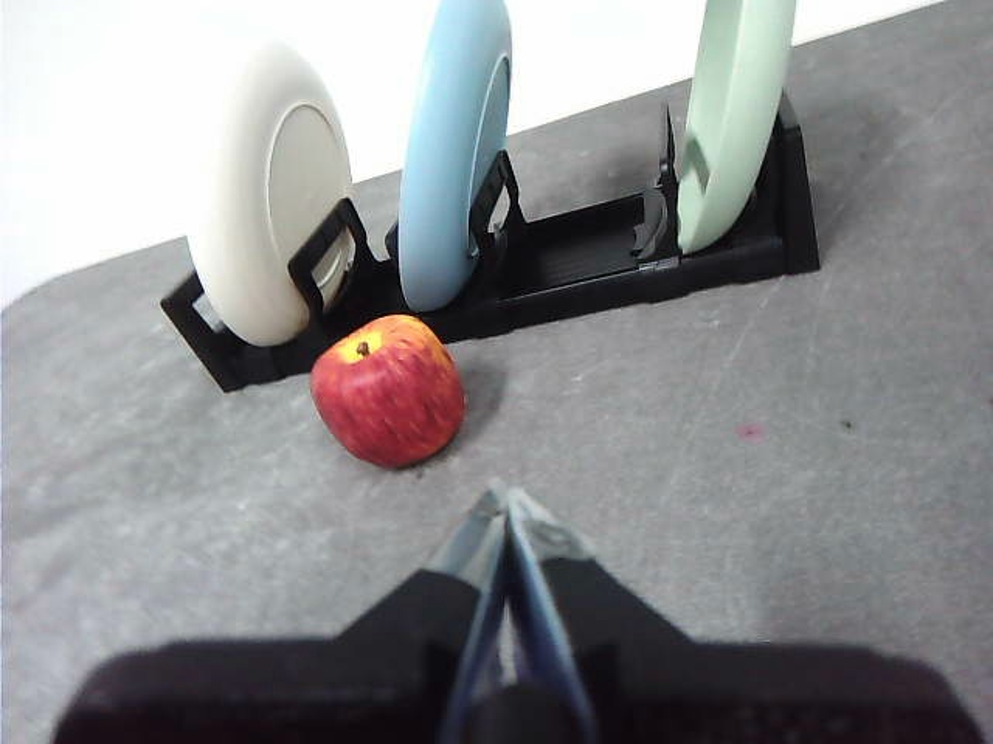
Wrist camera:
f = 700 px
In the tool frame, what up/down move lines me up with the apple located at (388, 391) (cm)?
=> 5.4 cm down
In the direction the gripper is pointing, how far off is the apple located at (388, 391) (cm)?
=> 18.2 cm
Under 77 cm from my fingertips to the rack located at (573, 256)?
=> yes
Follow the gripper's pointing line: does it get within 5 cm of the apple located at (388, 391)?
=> no
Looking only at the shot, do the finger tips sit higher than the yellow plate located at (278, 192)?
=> no
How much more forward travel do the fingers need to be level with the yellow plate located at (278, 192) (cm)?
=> 31.3 cm
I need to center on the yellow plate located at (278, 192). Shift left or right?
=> left
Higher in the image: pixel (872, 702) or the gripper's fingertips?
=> the gripper's fingertips
